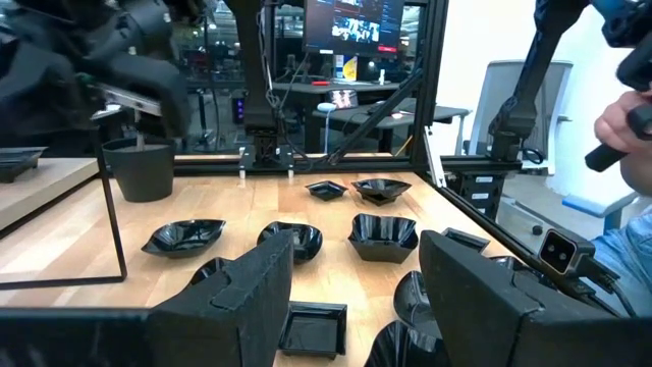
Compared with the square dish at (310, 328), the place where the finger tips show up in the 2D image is higher.
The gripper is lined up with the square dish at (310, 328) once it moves 29 mm left and 179 mm down.
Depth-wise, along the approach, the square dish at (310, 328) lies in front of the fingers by 153 mm.
